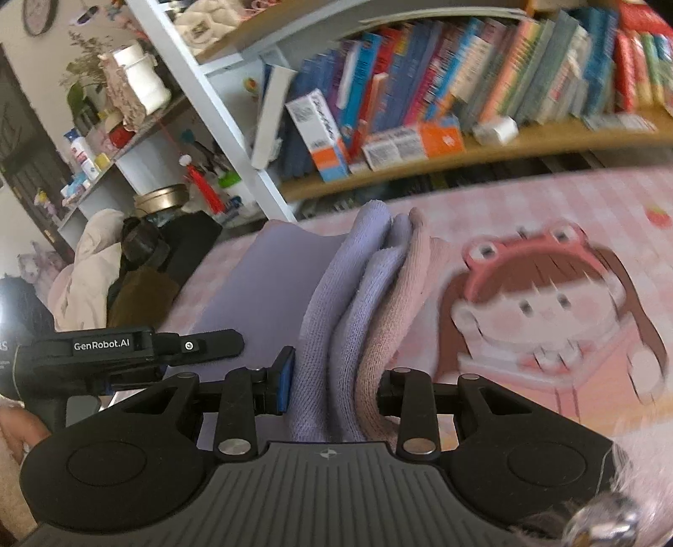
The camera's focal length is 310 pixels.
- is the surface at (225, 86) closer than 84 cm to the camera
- yes
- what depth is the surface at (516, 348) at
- 21 cm
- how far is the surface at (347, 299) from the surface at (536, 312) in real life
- 19 cm
